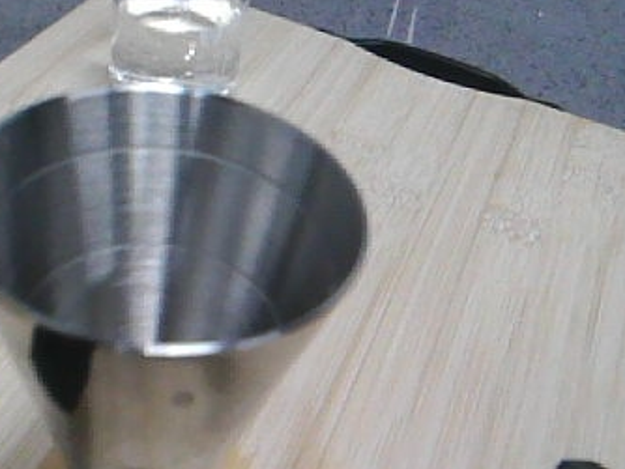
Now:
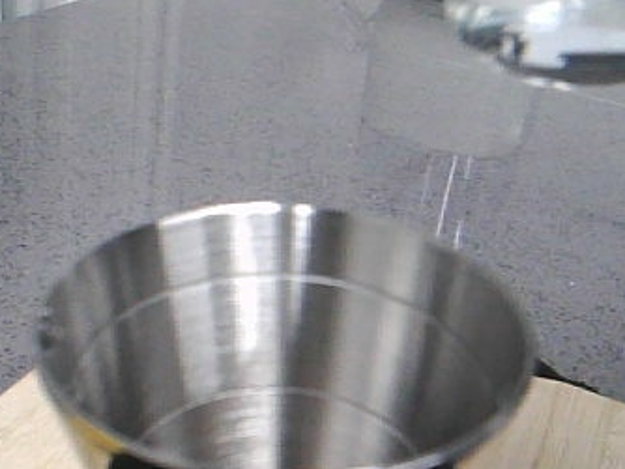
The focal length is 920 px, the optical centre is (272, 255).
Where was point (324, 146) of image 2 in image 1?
out of view
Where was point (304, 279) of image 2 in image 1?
moved
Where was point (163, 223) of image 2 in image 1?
moved
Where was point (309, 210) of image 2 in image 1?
moved
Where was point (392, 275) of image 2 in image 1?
moved
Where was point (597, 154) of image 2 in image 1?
out of view
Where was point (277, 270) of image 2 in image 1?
moved
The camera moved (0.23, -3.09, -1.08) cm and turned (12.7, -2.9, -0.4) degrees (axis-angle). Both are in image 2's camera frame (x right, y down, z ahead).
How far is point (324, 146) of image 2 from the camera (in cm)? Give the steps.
Match in image 1: out of view, so can't triangulate
Depth ≈ 61.3 cm
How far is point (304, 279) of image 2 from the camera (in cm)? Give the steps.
Match in image 1: it moved, so can't triangulate
Depth ≈ 10.8 cm
